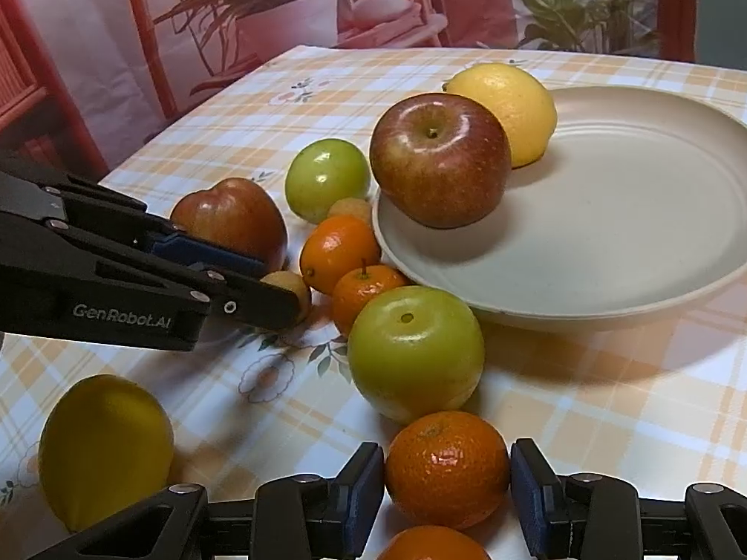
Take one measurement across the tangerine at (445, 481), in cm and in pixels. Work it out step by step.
Physical size: about 3.0 cm
Endpoints: (440, 525), (455, 411)
Apparent size = sqrt((455 - 440)^2 + (525 - 411)^2) = 115 px
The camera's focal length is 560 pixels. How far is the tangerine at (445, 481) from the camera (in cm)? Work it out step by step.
Distance from the camera = focal length * physical size / apparent size = 560 * 3.0 / 115 = 14.6 cm
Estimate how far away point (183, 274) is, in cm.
16.9
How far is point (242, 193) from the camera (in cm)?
25.2
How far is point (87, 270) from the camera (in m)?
0.13
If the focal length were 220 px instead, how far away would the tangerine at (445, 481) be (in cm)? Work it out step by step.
Distance from the camera = focal length * physical size / apparent size = 220 * 3.0 / 115 = 5.7 cm
